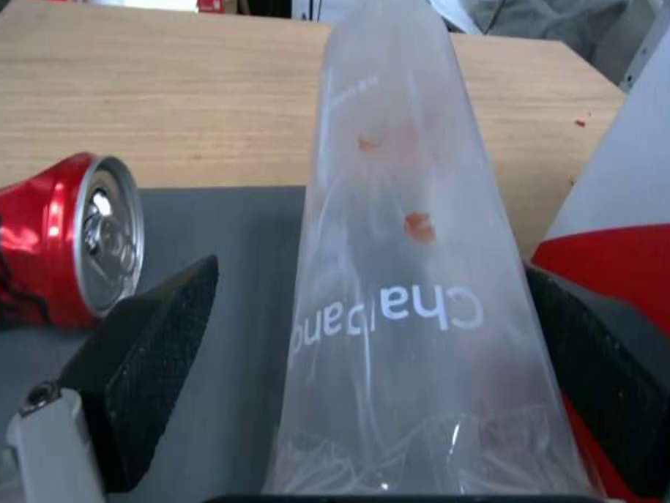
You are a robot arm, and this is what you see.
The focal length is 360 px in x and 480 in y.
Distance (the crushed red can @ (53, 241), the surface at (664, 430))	18 cm
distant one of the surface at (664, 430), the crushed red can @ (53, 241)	the crushed red can @ (53, 241)
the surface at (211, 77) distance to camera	31 cm
